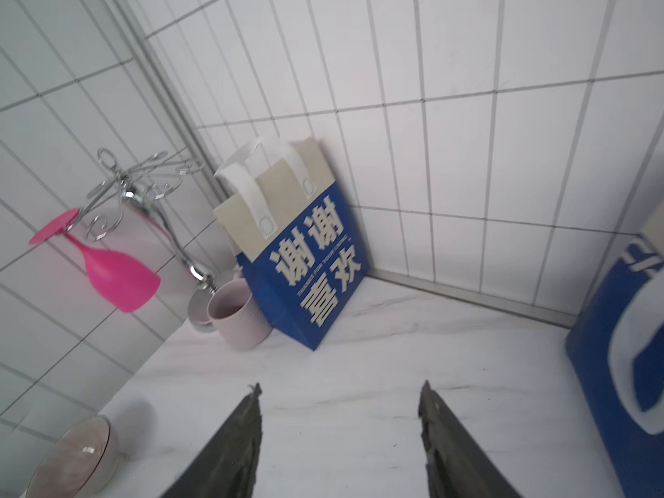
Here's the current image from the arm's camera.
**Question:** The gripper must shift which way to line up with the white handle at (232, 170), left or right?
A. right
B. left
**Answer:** B

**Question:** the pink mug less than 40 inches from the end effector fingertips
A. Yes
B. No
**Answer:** A

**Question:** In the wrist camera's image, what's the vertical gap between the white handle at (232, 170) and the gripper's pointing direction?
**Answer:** 0.5 inches up

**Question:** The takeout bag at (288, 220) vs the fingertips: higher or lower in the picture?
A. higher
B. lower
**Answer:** A

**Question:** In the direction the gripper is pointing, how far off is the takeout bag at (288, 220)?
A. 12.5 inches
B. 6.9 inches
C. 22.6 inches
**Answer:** A

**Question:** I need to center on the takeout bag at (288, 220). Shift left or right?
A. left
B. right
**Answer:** A

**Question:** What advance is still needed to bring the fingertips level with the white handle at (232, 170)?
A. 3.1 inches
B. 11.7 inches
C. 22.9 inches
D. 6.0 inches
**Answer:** B

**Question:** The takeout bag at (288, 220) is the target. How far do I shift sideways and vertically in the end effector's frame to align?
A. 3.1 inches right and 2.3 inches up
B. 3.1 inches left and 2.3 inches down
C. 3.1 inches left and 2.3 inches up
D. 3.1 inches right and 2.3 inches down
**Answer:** B

